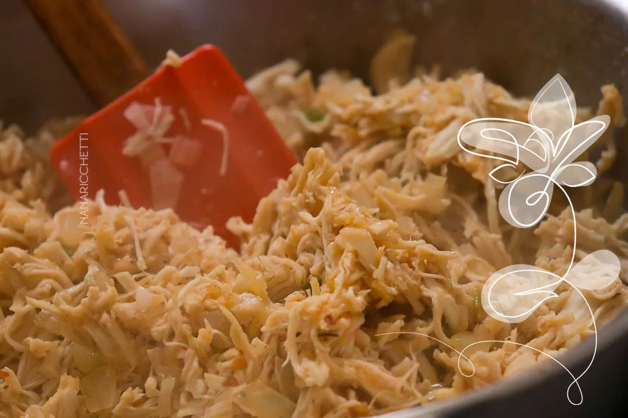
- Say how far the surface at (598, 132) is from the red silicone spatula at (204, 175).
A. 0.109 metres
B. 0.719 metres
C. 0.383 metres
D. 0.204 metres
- A. 0.109 metres
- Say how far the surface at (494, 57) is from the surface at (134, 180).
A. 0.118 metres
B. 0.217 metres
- A. 0.118 metres
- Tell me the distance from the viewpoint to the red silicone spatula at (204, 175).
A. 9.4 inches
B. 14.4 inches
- A. 9.4 inches
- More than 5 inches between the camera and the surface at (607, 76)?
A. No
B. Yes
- B. Yes
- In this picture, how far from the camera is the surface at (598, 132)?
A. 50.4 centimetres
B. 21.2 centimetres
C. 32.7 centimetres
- B. 21.2 centimetres
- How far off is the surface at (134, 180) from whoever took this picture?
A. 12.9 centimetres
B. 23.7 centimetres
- B. 23.7 centimetres
